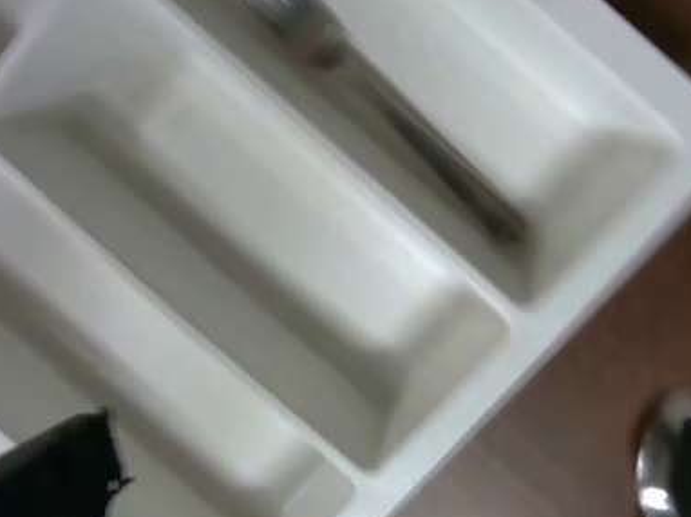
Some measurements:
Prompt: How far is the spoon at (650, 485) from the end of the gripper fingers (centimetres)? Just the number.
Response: 26.9

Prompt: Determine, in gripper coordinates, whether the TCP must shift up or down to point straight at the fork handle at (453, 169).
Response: down

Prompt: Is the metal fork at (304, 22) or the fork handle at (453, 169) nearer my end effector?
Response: fork handle

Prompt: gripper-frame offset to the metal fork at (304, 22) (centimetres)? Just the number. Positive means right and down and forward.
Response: -4.4, -4.4, 23.7

